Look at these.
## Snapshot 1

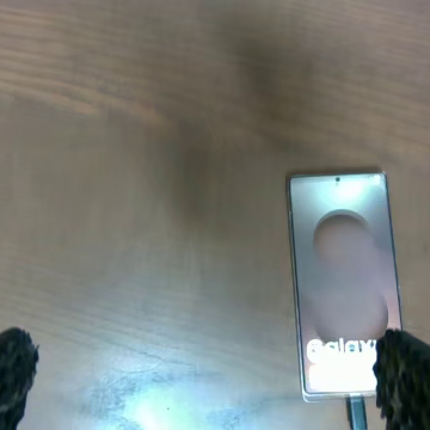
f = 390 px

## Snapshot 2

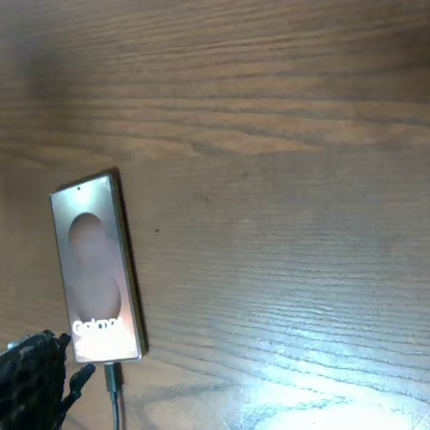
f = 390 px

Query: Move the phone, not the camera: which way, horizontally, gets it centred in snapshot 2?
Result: right
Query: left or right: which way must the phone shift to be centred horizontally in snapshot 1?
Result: left
